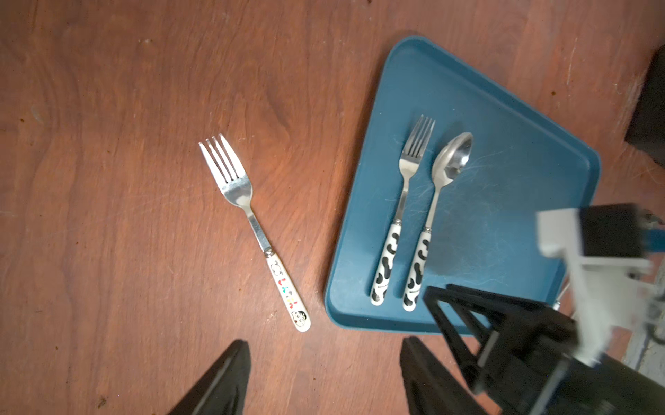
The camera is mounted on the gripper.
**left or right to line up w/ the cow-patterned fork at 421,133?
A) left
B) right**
B

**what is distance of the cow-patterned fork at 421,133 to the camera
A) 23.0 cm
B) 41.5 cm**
A

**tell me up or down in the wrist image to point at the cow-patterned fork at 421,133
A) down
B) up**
B

